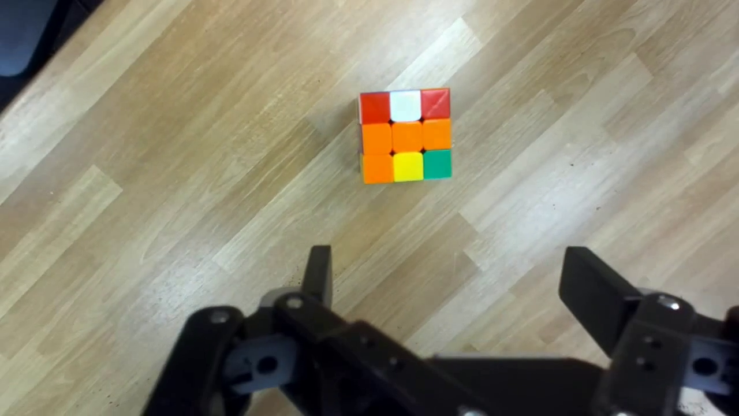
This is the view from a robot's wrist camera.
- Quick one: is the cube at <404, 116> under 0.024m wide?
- No.
